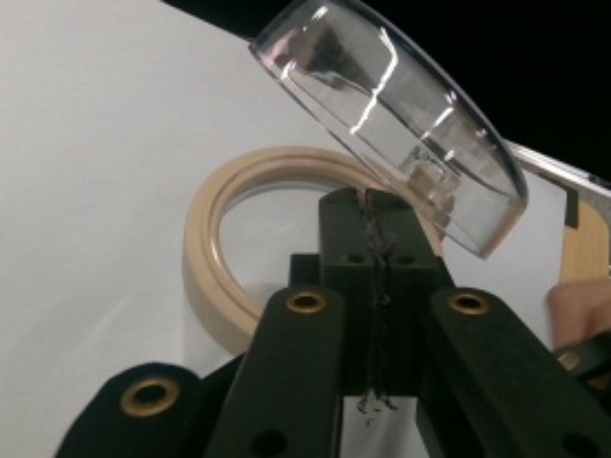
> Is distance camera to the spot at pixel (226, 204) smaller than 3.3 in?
no
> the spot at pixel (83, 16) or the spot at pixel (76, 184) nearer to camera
the spot at pixel (76, 184)
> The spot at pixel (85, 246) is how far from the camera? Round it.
approximately 9 in
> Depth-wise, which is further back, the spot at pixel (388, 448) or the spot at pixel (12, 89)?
the spot at pixel (12, 89)
